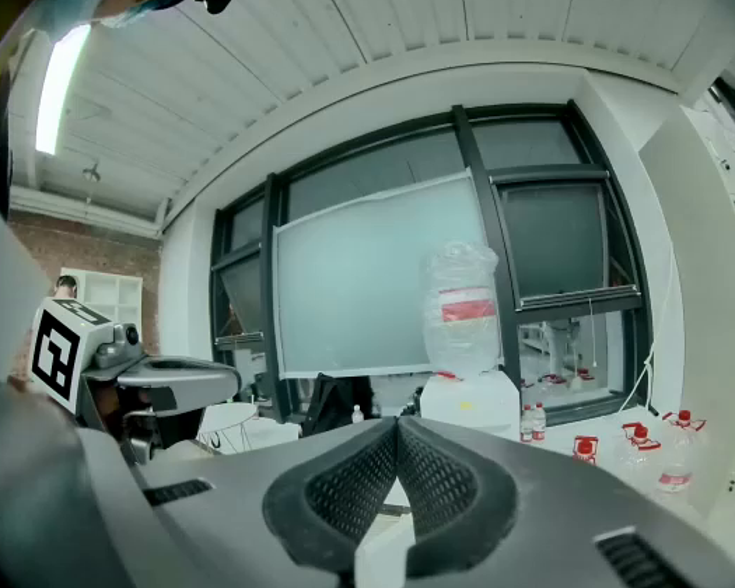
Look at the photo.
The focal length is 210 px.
[request] If you measured straight from the spot at (x=270, y=391) to the spot at (x=557, y=177) with a ruler, what would you get? Tell me briefly.
[reply] Just about 2.74 meters.
[request] What's the z-distance of the spot at (x=557, y=177) from the camera? Tell me briefly.
[reply] 0.98 meters, roughly.
[request] For this image, is the spot at (x=247, y=156) less than 1 meter away from the camera?
[reply] no
[request] Who is nearer to the camera, the spot at (x=462, y=164) or the spot at (x=462, y=318)? Tell me briefly.
[reply] That's the spot at (x=462, y=318).
[request] I want the one farther from the camera, the spot at (x=270, y=391) or the spot at (x=242, y=266). Tell me briefly.
[reply] The spot at (x=242, y=266), by depth.
[request] Estimate the distance from the camera to the spot at (x=324, y=157). Tell me briefly.
[reply] About 1.87 meters.
[request] What distance is there between the spot at (x=462, y=164) and the spot at (x=324, y=157)? Tell me briefly.
[reply] Estimated: 1.28 meters.
